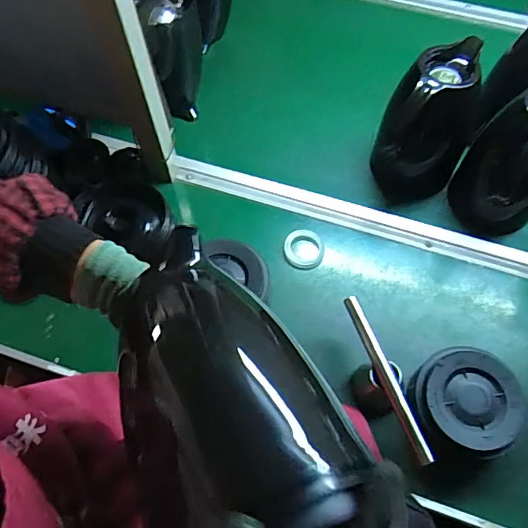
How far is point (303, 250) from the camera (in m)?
0.673
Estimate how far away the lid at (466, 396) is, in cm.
52.9
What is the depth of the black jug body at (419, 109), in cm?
65.2
